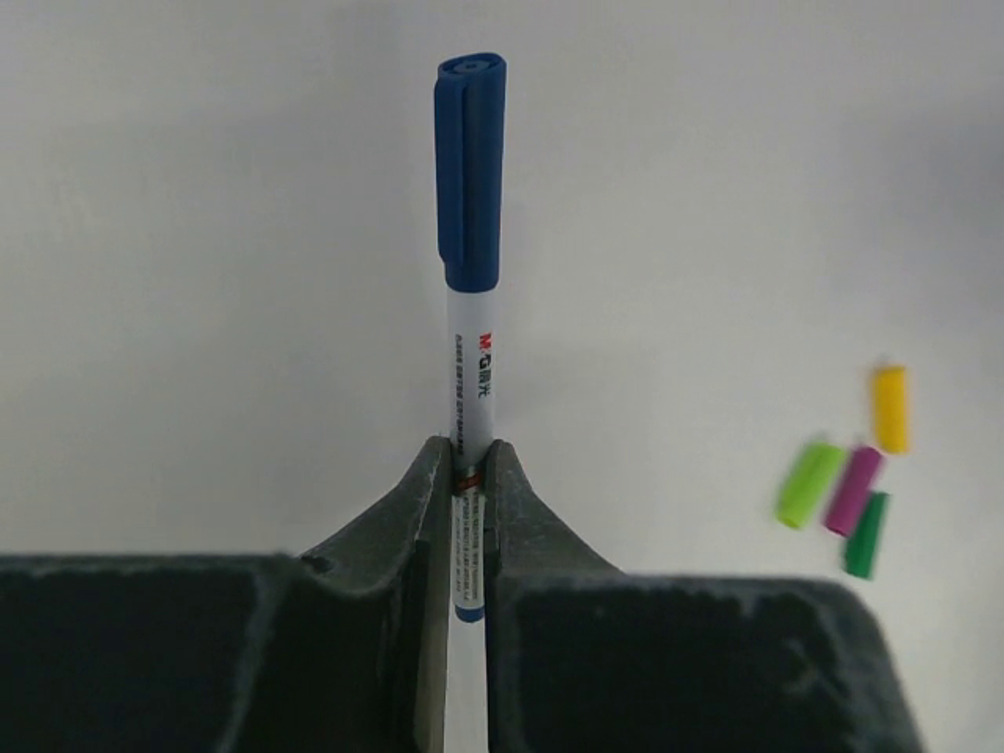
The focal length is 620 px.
**Length of the blue cap located at (x=472, y=79) (longest side)? No need to be exact. Spell it out.**
four centimetres

**Width of the blue cap located at (x=472, y=79) please. No need to be exact. Spell it out.**
one centimetre

**The blue cap located at (x=472, y=79) is how far from the camera? No need to be exact. Spell it out.**
ten centimetres

